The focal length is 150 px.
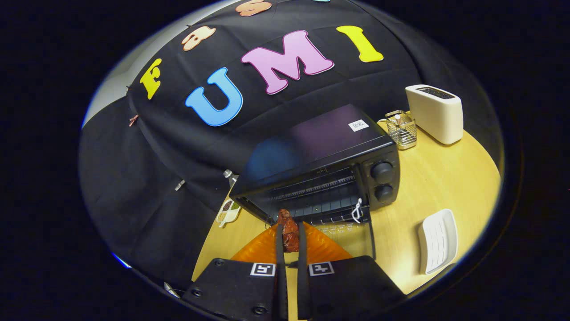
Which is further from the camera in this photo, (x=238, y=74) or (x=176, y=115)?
(x=176, y=115)

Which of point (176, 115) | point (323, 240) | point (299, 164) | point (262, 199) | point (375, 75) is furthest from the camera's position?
point (176, 115)

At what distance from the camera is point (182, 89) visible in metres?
0.539

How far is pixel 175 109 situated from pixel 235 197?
81.0 cm

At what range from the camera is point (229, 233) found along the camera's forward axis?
1.549 feet

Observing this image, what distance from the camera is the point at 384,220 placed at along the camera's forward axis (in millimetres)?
240

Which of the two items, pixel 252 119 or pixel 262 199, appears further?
pixel 252 119

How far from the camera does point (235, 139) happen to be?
2.448ft

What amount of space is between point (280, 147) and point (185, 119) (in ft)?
2.405

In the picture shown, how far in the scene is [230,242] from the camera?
1.398 ft

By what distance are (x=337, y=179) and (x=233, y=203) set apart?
0.453 m

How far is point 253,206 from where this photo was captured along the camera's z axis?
318mm

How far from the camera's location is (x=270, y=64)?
489 mm

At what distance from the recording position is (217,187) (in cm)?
90.0

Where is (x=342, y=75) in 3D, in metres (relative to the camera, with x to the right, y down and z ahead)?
(0.238, -0.466, 0.499)

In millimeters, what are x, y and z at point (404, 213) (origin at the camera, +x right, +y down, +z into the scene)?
(241, 115, 217)

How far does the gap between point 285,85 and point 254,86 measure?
14.0 centimetres
